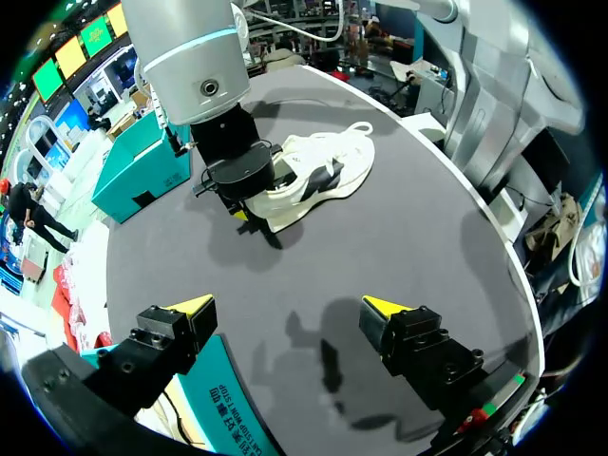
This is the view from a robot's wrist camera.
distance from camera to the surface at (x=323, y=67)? ~231.4 centimeters.
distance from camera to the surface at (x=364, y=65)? ~238.1 centimeters.
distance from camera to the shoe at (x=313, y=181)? ~32.4 centimeters.
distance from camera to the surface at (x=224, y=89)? ~14.1 centimeters.
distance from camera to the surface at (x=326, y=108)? ~55.2 centimeters.
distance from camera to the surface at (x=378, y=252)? ~32.5 centimeters.
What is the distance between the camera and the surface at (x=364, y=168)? ~36.6 centimeters.
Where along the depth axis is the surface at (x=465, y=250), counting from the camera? ~29.4 centimeters.
